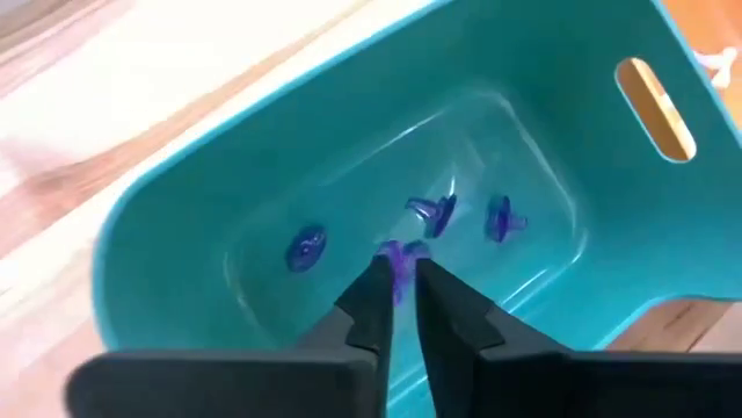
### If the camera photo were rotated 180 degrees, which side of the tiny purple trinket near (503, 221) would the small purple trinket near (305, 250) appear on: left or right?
right

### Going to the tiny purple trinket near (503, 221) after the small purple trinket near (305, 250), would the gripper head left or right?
right

